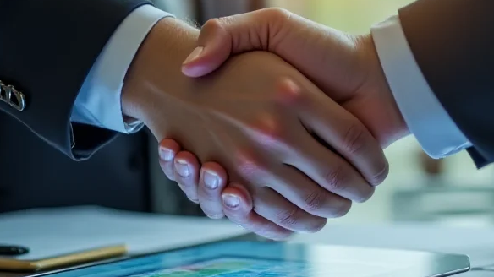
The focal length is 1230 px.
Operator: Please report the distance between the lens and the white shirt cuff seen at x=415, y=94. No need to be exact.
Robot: 0.72 meters.
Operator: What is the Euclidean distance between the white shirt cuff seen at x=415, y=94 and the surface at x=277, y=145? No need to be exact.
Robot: 0.09 meters.
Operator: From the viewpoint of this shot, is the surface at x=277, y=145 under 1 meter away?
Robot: Yep.
